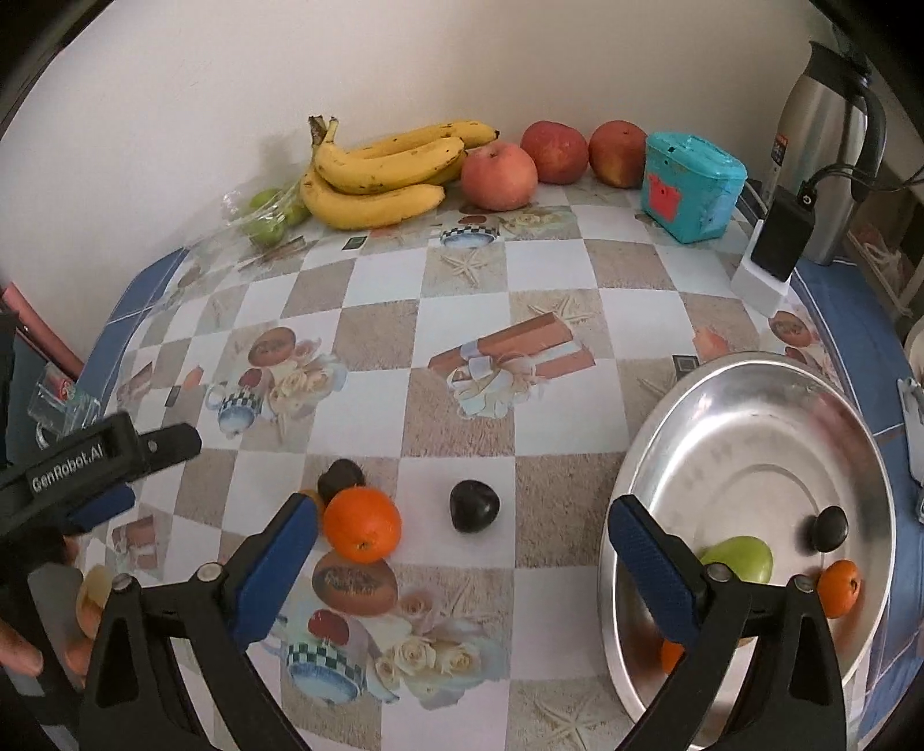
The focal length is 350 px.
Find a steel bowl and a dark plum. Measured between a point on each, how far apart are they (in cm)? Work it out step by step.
Steel bowl: pixel (751, 405), depth ≈ 16.6 cm
Dark plum: pixel (475, 506), depth ≈ 16.2 cm
Gap across the image ≈ 18.1 cm
Depth gap = 16.6 - 16.2 = 0.4 cm
Straight-line distance = √(gap across the image² + depth gap²) = √(18.1² + 0.4²) = 18.1 cm
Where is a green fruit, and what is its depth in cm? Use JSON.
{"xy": [742, 558], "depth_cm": 11.0}
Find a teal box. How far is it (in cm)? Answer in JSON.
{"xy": [690, 188], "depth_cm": 20.4}
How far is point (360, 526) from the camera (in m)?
0.153
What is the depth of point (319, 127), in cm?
28.4
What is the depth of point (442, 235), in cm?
29.3
